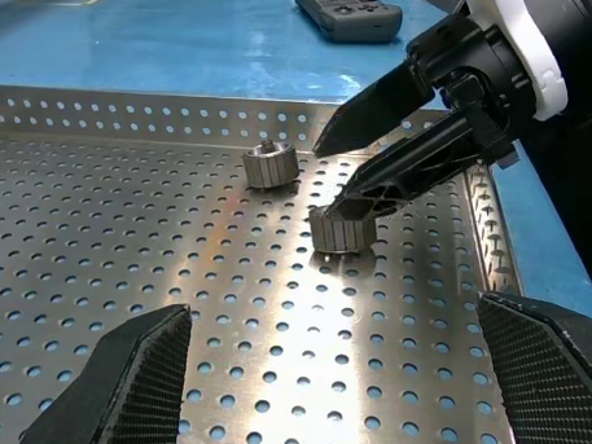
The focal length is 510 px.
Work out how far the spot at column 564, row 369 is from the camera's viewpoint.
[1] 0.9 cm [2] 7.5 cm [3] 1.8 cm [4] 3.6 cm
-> [2] 7.5 cm
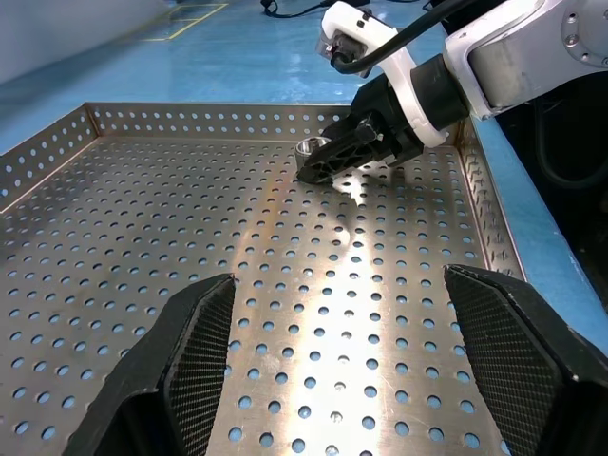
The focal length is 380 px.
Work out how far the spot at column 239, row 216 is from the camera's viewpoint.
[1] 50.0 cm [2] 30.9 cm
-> [2] 30.9 cm
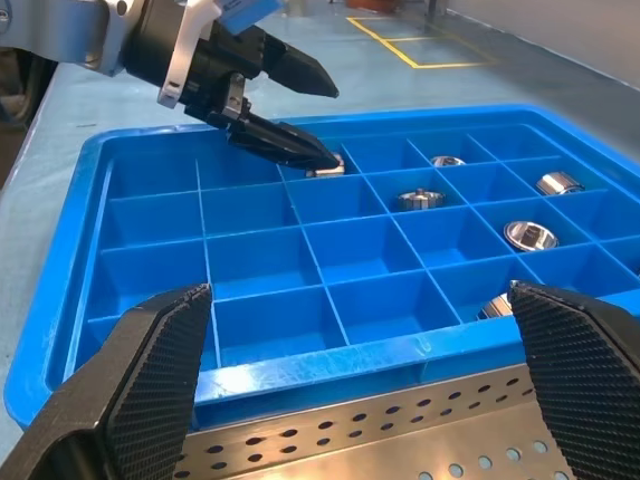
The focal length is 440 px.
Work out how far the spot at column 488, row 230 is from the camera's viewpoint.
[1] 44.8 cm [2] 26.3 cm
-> [2] 26.3 cm
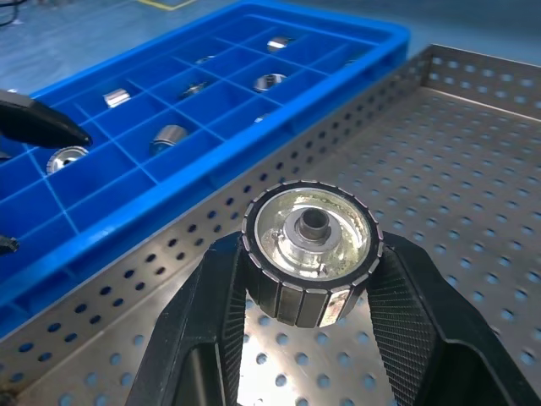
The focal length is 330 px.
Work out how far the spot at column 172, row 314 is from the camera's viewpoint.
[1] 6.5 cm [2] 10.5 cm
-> [1] 6.5 cm
